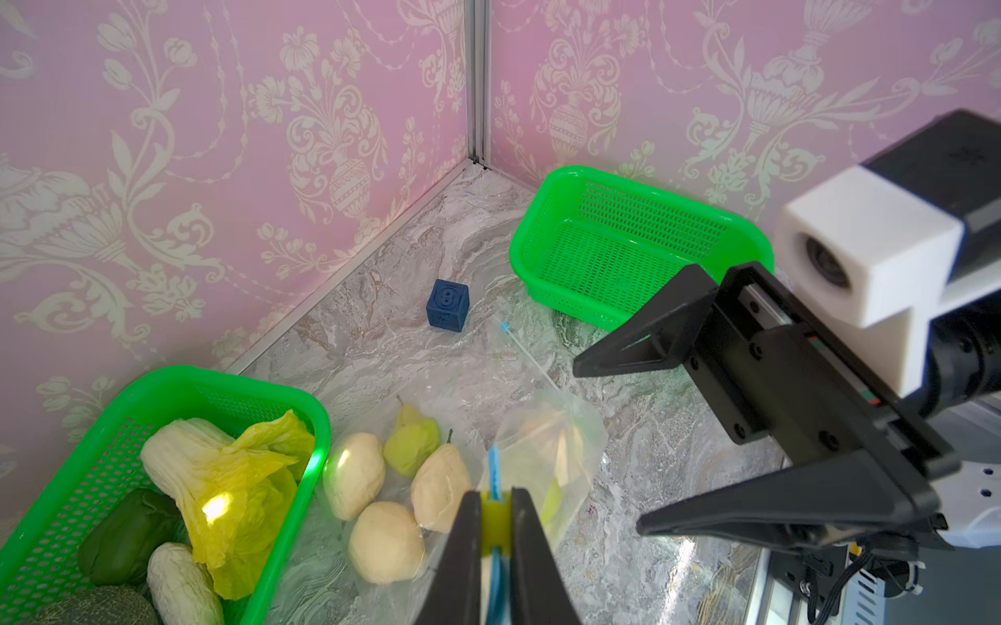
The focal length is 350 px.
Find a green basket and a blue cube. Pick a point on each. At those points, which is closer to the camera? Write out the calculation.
Green basket: at (102, 472), depth ≈ 39.6 cm
Blue cube: at (450, 296), depth ≈ 54.6 cm
Compare the depths: 39.6 < 54.6
Answer: green basket
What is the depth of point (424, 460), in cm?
43.5
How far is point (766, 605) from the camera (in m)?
0.407
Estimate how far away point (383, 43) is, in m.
0.503
